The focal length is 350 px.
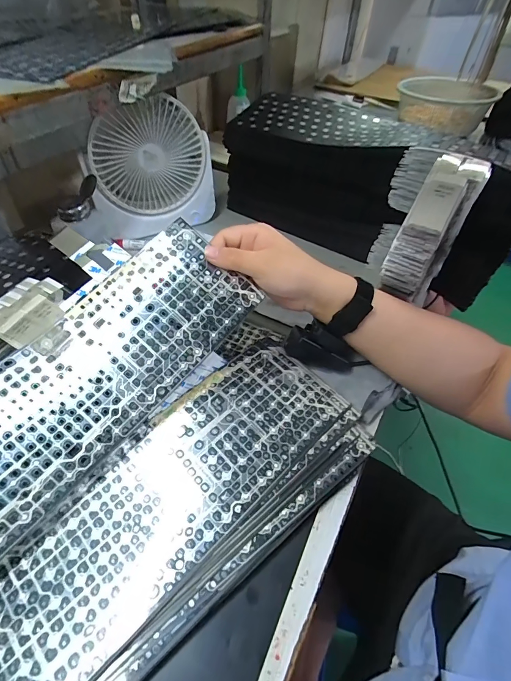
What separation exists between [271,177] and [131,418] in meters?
0.450

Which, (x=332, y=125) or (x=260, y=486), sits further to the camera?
(x=332, y=125)

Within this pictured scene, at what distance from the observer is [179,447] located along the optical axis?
321 mm

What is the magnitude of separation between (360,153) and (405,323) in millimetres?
251

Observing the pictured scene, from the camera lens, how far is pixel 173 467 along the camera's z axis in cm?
31.1

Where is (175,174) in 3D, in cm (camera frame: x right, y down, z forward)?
(-12.9, -26.9, 56.4)

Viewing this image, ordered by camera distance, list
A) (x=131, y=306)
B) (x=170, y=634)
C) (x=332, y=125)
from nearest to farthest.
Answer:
(x=170, y=634) < (x=131, y=306) < (x=332, y=125)

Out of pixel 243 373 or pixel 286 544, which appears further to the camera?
pixel 243 373

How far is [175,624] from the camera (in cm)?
24.9

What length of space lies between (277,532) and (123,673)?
0.136 metres

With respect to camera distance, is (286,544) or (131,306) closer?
(286,544)

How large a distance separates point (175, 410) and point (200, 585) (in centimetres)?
14.5

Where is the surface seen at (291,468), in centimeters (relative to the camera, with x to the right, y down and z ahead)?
(3.3, 11.7, 31.8)

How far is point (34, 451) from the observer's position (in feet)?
0.919

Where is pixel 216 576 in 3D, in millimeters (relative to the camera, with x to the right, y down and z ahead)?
(-30, 182, 269)

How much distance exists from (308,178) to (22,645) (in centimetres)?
58.1

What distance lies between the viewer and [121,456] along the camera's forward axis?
313 millimetres

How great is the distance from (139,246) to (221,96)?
54.2 centimetres

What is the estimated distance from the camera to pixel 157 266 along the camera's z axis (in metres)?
0.348

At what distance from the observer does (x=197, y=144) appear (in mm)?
534

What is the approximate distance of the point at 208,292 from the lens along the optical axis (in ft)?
1.156

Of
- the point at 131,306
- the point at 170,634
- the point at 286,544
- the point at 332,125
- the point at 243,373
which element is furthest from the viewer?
the point at 332,125

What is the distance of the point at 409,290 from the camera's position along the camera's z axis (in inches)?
17.27
